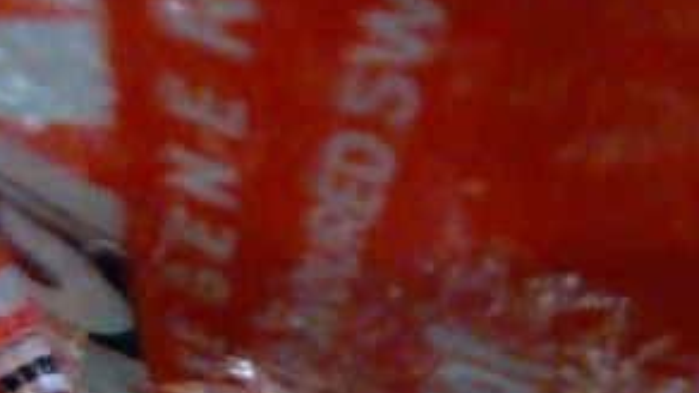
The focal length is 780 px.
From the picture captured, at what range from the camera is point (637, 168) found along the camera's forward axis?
0.198 ft

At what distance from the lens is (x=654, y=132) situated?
0.194 feet

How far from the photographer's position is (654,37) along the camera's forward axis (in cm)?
5.6

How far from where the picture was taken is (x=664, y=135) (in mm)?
59

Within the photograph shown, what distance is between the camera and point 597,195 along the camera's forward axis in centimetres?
6.2

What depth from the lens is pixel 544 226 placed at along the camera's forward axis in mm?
63
